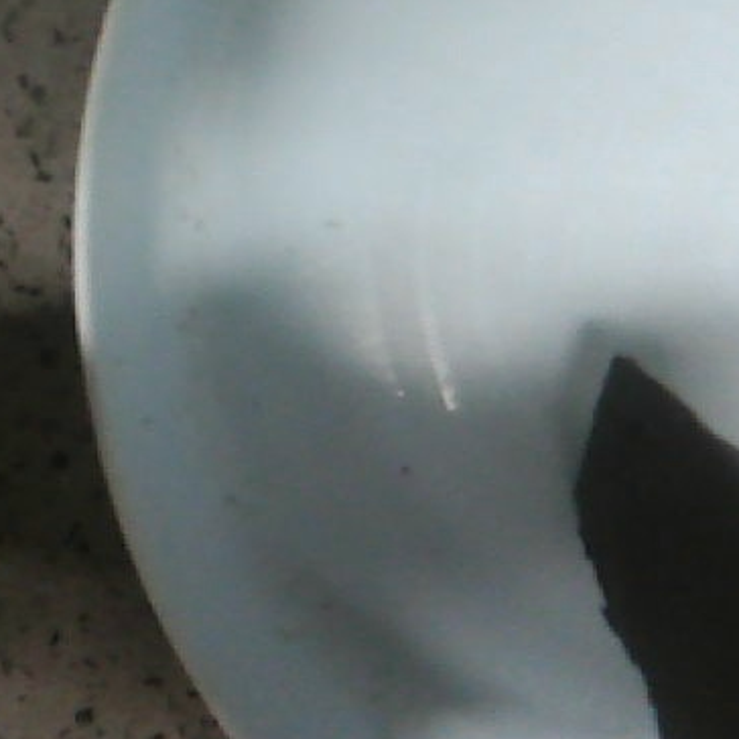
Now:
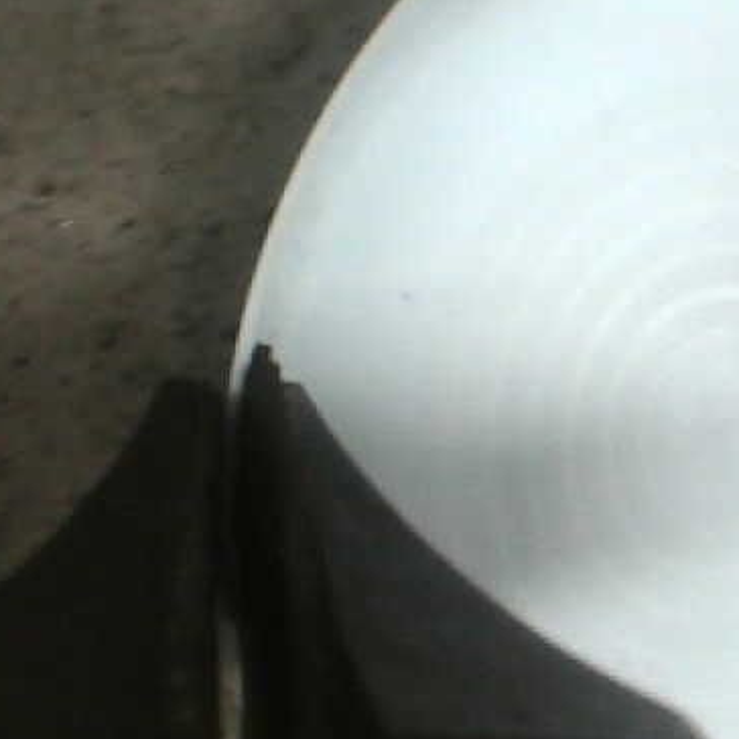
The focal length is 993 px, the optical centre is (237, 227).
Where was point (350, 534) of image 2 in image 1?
on the gripper
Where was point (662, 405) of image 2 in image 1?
out of view
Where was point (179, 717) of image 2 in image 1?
on the gripper
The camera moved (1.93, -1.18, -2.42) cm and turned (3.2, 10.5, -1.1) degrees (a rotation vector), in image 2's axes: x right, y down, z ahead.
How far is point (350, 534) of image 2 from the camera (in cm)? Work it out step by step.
Match in image 1: it moves with the camera, so can't triangulate
Estimated depth: about 8.4 cm
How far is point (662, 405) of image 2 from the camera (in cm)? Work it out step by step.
Match in image 1: out of view, so can't triangulate
Estimated depth: about 16.6 cm
